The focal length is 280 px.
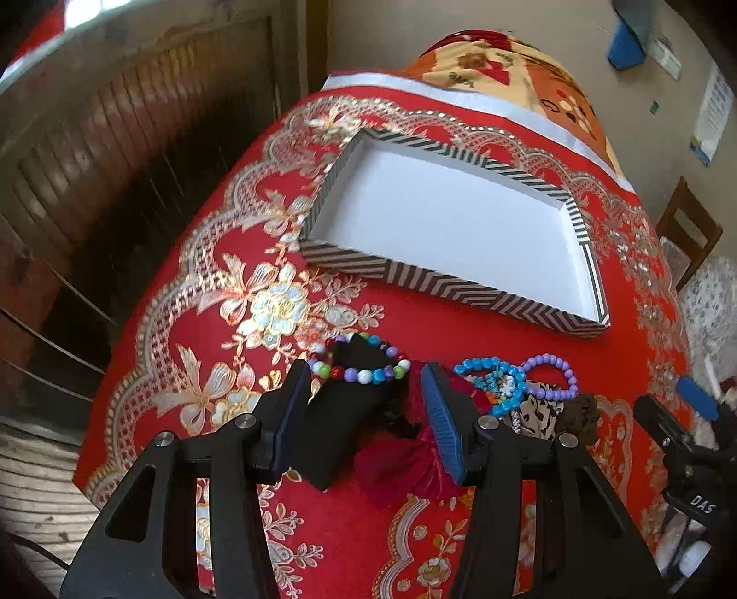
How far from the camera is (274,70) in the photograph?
1.577 ft

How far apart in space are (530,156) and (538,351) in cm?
34.6

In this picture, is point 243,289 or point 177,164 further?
point 177,164

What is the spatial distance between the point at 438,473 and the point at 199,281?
0.870 feet

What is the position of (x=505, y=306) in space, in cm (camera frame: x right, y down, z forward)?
(12.9, 0.4, 23.7)

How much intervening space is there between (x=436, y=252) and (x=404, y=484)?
215 millimetres

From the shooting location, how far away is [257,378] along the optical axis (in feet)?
0.687

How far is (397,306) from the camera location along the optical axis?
0.250 metres

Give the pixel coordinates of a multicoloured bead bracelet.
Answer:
[363, 375]

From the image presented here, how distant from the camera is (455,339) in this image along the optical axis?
23.8 centimetres

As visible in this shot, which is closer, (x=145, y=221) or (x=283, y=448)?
(x=283, y=448)

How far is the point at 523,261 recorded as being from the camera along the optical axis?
0.944 ft

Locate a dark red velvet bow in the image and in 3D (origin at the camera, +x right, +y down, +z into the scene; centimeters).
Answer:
(405, 456), at (2.8, 10.5, 17.1)

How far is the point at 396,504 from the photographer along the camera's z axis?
0.170m

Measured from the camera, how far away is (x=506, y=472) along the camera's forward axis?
0.055m

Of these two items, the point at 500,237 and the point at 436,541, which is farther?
the point at 500,237

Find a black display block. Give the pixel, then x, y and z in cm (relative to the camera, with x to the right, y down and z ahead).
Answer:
(344, 414), at (-1.3, 7.5, 17.8)

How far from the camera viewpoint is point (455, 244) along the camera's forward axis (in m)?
0.289

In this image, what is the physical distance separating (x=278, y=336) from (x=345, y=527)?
0.163 meters

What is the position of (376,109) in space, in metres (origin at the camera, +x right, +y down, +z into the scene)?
(0.020, -0.319, 0.394)
